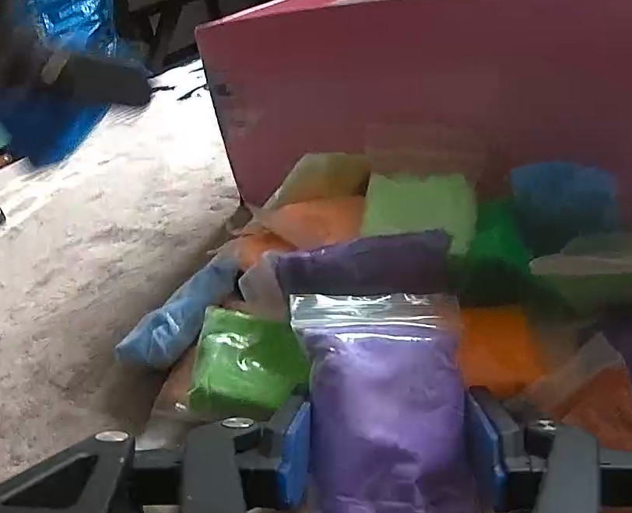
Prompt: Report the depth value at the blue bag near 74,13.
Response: 117.2 cm.

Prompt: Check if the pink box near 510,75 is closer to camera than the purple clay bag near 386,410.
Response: No.

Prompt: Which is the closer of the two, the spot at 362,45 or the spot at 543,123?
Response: The spot at 543,123.

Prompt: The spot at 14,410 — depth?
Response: 21.9 cm.

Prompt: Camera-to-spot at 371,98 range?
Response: 23.1 cm.

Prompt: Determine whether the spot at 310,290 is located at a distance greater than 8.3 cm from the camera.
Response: Yes.

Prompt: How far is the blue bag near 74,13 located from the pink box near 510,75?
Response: 126.8 cm.

